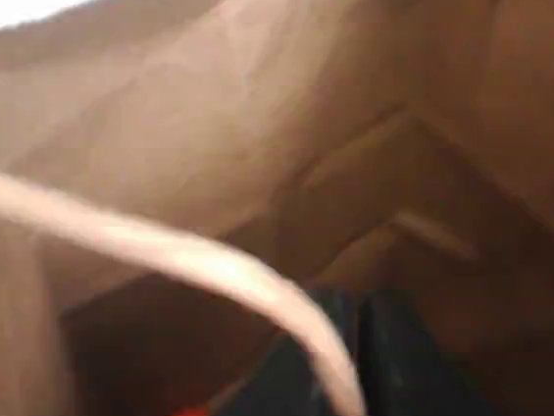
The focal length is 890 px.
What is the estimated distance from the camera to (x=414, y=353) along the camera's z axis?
9.7cm

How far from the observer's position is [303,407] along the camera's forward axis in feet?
0.283

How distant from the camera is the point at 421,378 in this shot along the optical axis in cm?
9.1

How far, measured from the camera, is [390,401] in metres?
0.088

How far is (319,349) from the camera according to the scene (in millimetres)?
98
